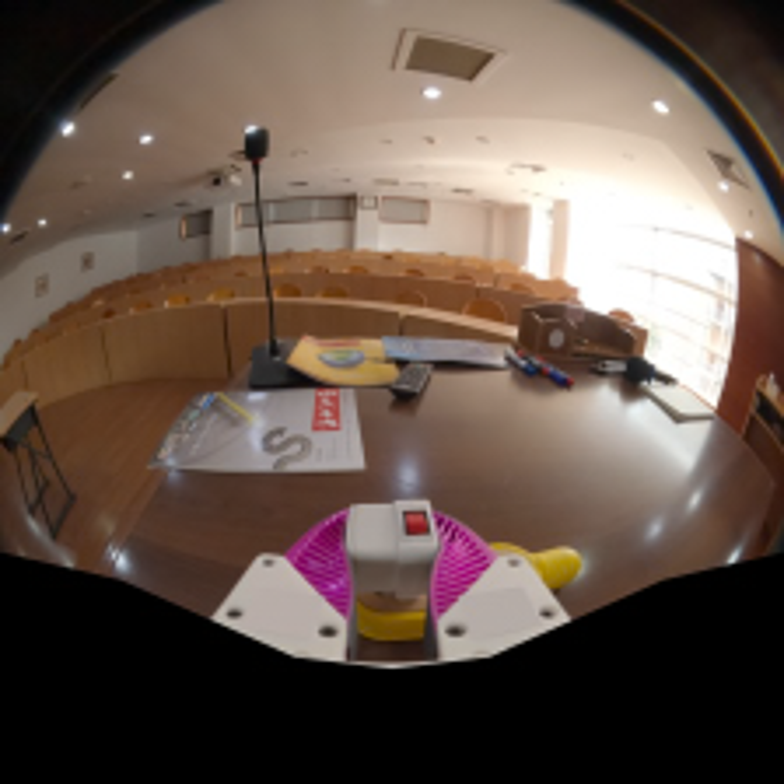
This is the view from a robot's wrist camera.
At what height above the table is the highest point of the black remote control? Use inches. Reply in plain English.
Measured up from the table, the highest point of the black remote control is at 0.8 inches.
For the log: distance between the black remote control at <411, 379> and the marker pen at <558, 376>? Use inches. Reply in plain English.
Measured point to point, the black remote control at <411, 379> and the marker pen at <558, 376> are 13.2 inches apart.
